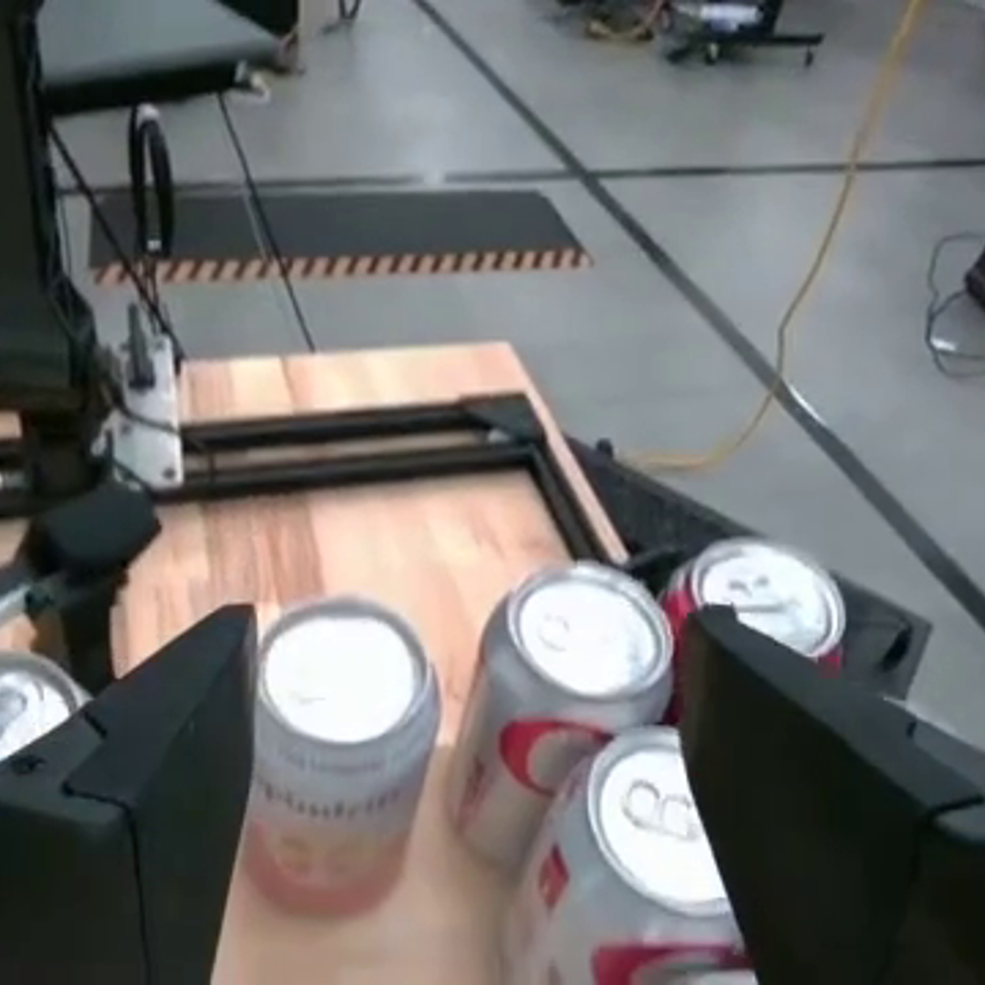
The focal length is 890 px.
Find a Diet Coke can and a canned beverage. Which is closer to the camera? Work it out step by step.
Diet Coke can: pixel (753, 575), depth ~ 31.3 cm
Canned beverage: pixel (573, 679), depth ~ 27.7 cm
Comparison: 27.7 < 31.3
Closer: canned beverage
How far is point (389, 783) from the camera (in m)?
0.27
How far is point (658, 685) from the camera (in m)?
0.28
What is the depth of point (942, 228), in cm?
309.1
